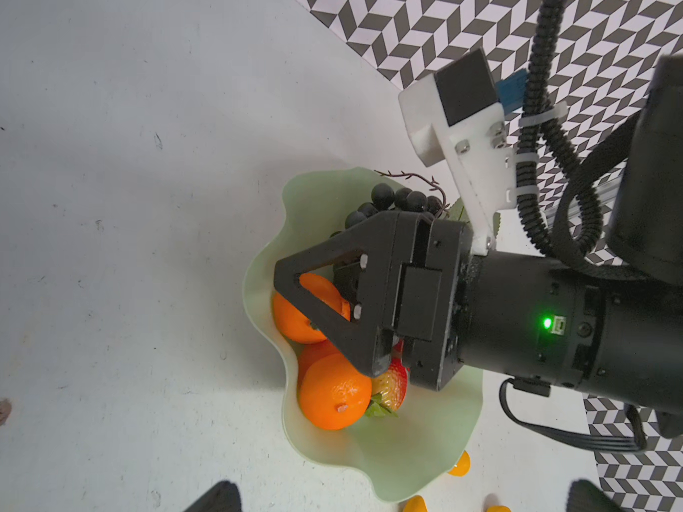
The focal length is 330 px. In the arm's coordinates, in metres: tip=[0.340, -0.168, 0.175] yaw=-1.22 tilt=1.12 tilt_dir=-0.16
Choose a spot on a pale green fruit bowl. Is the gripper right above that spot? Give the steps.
Pale green fruit bowl: pixel (420, 445)
Where the gripper would land: (201, 475)
Error right in the image ≈ 0.143 m
Error up in the image ≈ 0.017 m
Image right, in the arm's axes = (cos(yaw), sin(yaw)) = (cos(-1.22), sin(-1.22)) = (0.344, -0.939)
Image up, in the arm's axes = (-sin(yaw), cos(yaw)) = (0.939, 0.344)
Move = error right · image right + error up · image up = 0.143 · (0.344, -0.939) + 0.017 · (0.939, 0.344) = (0.065, -0.128) m
New position = tip + move = (0.340, -0.168) + (0.065, -0.128) = (0.405, -0.296) m
Length of the move = √(0.065² + (-0.128)²) = 0.144 m
Lined up (within 0.02 m)? 0.144 ≥ 0.02, so no
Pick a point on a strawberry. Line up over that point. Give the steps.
Strawberry: pixel (393, 386)
Where the gripper would land: (201, 475)
Error right in the image ≈ 0.116 m
Error up in the image ≈ 0.056 m
Image right, in the arm's axes = (cos(yaw), sin(yaw)) = (cos(-1.22), sin(-1.22)) = (0.344, -0.939)
Image up, in the arm's axes = (-sin(yaw), cos(yaw)) = (0.939, 0.344)
Move = error right · image right + error up · image up = 0.116 · (0.344, -0.939) + 0.056 · (0.939, 0.344) = (0.092, -0.090) m
New position = tip + move = (0.340, -0.168) + (0.092, -0.090) = (0.432, -0.258) m
Length of the move = √(0.092² + (-0.090)²) = 0.129 m
Lined up to begin with (within 0.02 m)? 0.129 ≥ 0.02, so no
